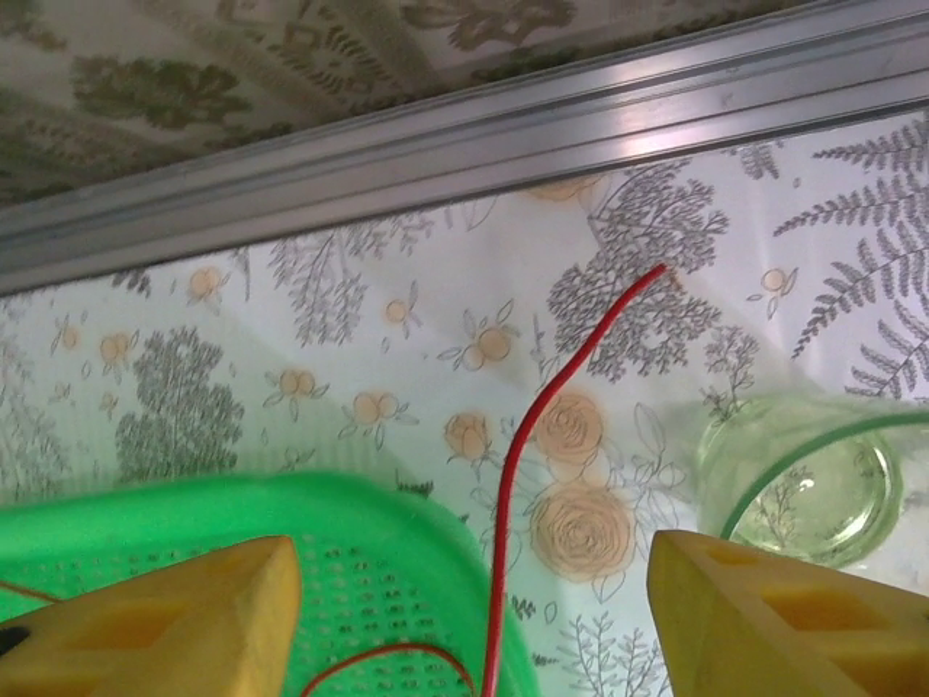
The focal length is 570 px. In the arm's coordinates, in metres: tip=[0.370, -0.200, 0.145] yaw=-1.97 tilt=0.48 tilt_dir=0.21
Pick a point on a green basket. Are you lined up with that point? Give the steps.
Green basket: pixel (398, 565)
Going straight down, the gripper lands at: (568, 423)
Gap right in the image ≈ -0.029 m
Gap up in the image ≈ -0.018 m
Image right, in the arm's axes = (cos(yaw), sin(yaw)) = (cos(-1.97), sin(-1.97)) = (-0.389, -0.921)
Image up, in the arm's axes = (-sin(yaw), cos(yaw)) = (0.921, -0.389)
Move = gap right · image right + gap up · image up = -0.029 · (-0.389, -0.921) + (-0.018) · (0.921, -0.389) = (-0.005, 0.034) m
New position = tip + move = (0.370, -0.200) + (-0.005, 0.034) = (0.365, -0.166) m
Length of the move = √((-0.005)² + 0.034²) = 0.034 m
Lined up (within 0.02 m)? 0.034 ≥ 0.02, so no
